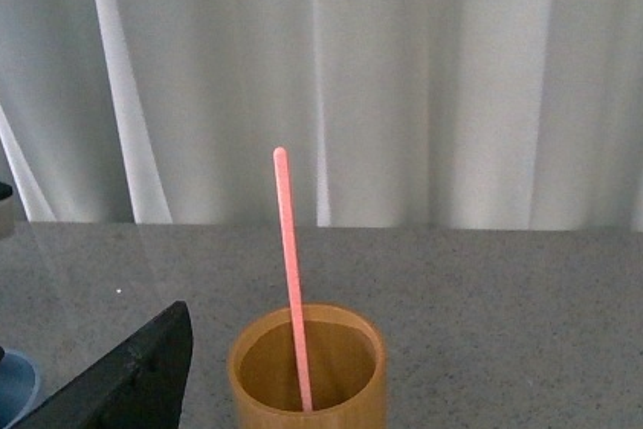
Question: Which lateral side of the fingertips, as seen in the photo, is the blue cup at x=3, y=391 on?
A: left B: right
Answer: A

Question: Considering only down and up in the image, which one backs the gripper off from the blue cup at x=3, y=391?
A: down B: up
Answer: B

